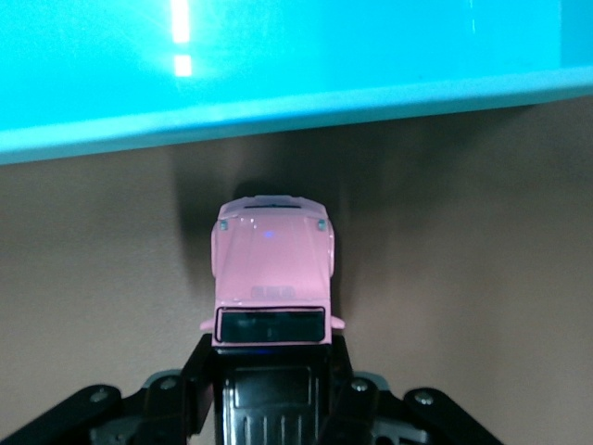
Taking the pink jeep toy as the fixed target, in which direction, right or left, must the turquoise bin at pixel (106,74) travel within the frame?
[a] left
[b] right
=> [b] right
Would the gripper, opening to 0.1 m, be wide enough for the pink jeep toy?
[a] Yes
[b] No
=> [a] Yes
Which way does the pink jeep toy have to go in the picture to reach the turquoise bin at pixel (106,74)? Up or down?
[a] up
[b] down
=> [a] up
